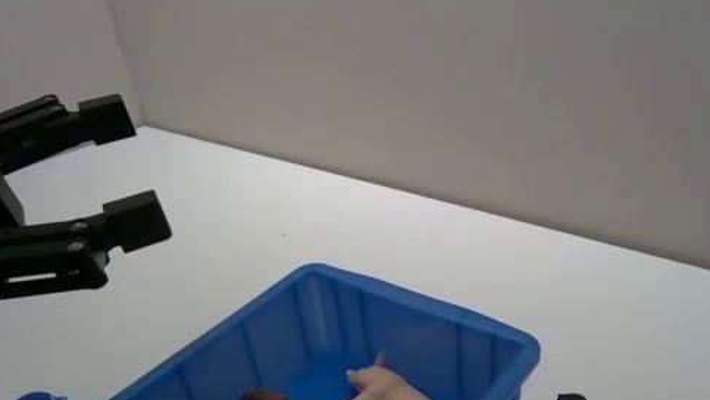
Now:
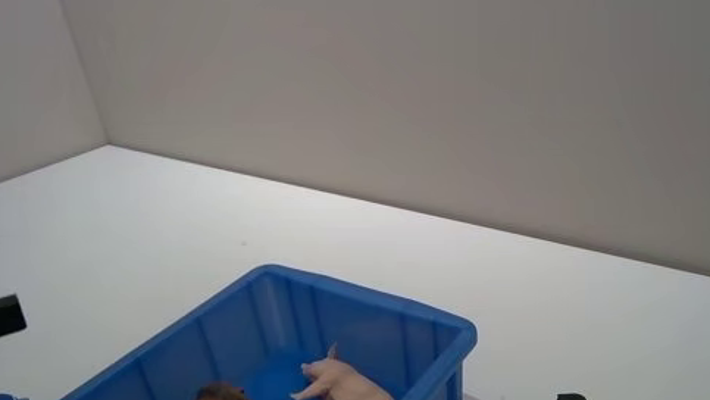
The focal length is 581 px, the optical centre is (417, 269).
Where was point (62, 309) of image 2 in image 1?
[100, 299]
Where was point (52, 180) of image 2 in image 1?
[90, 163]
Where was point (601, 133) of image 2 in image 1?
[670, 130]
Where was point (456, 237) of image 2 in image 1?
[505, 236]
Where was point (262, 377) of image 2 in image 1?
[305, 382]
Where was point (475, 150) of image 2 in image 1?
[529, 145]
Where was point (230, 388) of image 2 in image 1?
[272, 396]
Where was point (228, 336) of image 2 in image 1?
[271, 339]
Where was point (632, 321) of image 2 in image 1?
[699, 335]
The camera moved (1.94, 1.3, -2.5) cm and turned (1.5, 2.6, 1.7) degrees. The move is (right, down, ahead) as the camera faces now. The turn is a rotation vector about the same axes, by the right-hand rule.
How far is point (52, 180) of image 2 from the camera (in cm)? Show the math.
In image 1: (90, 163)
Lens distortion: small
Corrected for the turn = (90, 163) rotated by (-1.5, -2.6, -1.7) degrees = (53, 186)
Disparity in y = 186 - 180 = 6 px, too small to triangulate
Depth ≈ 79.8 cm
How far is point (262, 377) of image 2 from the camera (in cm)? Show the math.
In image 1: (305, 382)
Lens distortion: small
Corrected for the turn = (305, 382) rotated by (-1.5, -2.6, -1.7) degrees = (280, 403)
Disparity in y = 403 - 377 = 26 px
Pixels from centre = 403 - 269 = 134 px
Depth = (focal length · move down - pixels from centre · move ahead) / disparity = (581 · 1.3 - 134 · (-2.5)) / 26 = (755.3 - (-335)) / 26 = 1090.3 / 26 = 41.9 cm
